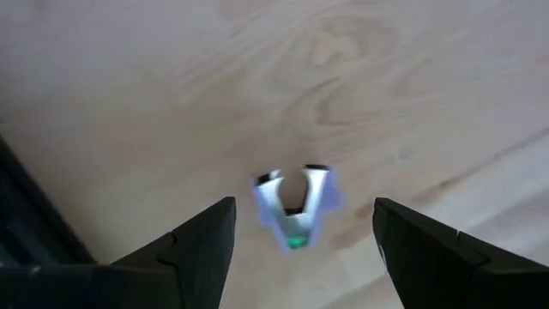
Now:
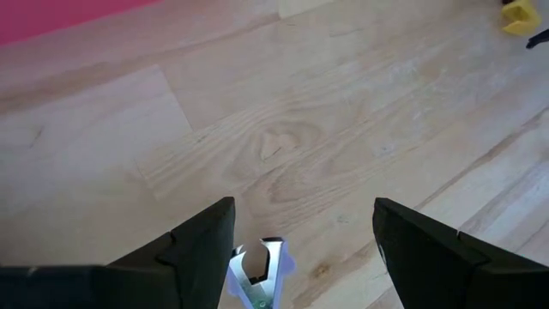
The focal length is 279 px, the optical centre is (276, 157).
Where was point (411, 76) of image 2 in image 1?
out of view
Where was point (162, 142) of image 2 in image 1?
[188, 32]
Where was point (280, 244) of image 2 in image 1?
[324, 174]
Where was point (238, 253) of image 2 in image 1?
[273, 178]
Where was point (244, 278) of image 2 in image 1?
[278, 208]
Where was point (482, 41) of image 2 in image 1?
out of view
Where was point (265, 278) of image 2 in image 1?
[302, 211]
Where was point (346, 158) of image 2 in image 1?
[424, 76]
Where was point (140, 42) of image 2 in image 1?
out of view
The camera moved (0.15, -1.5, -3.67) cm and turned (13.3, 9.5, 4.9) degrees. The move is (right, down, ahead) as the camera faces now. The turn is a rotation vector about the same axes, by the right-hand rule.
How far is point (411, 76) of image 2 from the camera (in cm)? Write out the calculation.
Match in image 1: out of view, so can't triangulate
Estimated depth ≈ 24.7 cm
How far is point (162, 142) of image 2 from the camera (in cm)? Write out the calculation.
Match in image 1: (188, 32)
Lens distortion: small
With the camera's turn undone = (188, 32) rotated by (-13.3, -9.5, -4.9) degrees = (134, 108)
Parallax in y = 108 - 142 = -34 px
Pixels from centre = 108 - 157 = -49 px
Depth = (focal length × move down - pixels from centre × move ahead) / parallax = (279 × (-1.5) - (-49) × (-3.67)) / (-34) = (-418.5 - 179.83) / (-34) = -598.33 / (-34) = 17.6 cm
